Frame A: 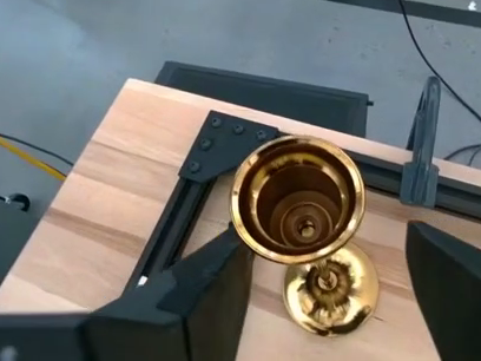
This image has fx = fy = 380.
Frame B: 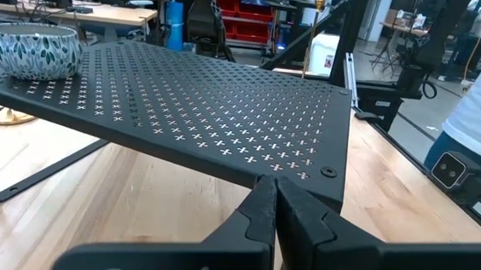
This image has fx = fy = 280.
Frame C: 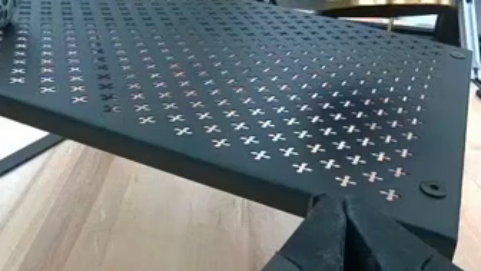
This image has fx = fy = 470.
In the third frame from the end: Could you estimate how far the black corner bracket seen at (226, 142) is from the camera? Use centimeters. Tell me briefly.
Estimated at 30 centimetres.
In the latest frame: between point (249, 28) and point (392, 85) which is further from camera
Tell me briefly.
It would be point (249, 28).
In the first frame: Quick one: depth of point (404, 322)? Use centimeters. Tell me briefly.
Looks like 24 centimetres.
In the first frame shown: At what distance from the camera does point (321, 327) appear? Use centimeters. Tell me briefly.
It's about 25 centimetres away.
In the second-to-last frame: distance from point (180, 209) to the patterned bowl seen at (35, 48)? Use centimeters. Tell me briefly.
Looks like 19 centimetres.
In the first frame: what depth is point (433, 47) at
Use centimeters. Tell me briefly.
Its depth is about 126 centimetres.
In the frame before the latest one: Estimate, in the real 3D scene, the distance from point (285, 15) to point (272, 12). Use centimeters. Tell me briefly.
My estimate is 19 centimetres.
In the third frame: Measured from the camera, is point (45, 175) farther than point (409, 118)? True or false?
True
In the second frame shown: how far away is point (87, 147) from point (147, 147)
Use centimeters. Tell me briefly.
My estimate is 26 centimetres.
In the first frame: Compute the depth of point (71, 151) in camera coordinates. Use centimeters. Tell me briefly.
Looks like 149 centimetres.
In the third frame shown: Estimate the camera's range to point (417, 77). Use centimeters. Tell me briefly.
I'd estimate 23 centimetres.
